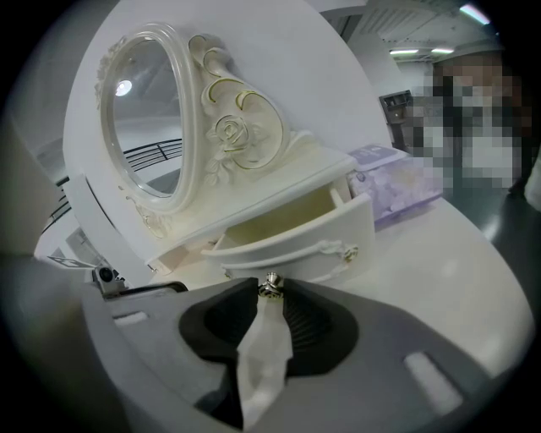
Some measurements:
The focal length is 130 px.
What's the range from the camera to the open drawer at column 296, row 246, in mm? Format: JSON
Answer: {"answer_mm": 96}
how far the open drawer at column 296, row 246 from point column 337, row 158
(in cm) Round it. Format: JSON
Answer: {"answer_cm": 9}
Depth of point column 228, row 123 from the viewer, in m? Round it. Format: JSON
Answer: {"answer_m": 0.18}
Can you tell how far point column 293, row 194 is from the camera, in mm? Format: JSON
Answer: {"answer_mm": 106}
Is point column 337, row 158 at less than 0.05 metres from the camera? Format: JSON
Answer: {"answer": false}
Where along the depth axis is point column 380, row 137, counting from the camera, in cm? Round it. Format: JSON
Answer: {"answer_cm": 18}
